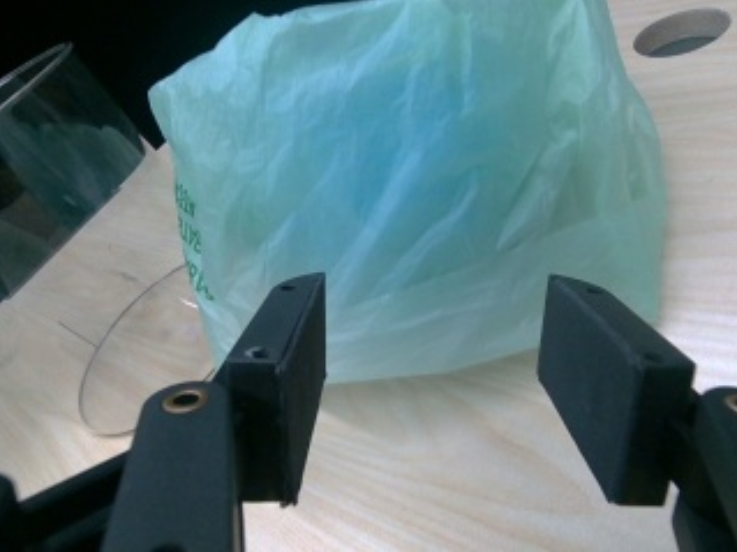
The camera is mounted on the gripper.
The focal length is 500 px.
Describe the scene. A pale green, translucent plastic bag with something bluish inside sits on a light wood-grain surface, with two black gripper fingers in front of it. A clear, glass-like cylinder is at the left, and a round hole is visible in the surface at the upper right.
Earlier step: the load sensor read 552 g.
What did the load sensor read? The load sensor read 552 g.
Distance of the bag at (x=417, y=172) from the lens? No need to be exact. 17 cm
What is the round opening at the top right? A hole in the surface
The bag at (x=417, y=172) from pixel (x=590, y=518), distance? No need to be exact. 12 cm
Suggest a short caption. Gripper facing a green plastic bag
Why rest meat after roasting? Resting helps the meat keep more of its juices when it is cut.
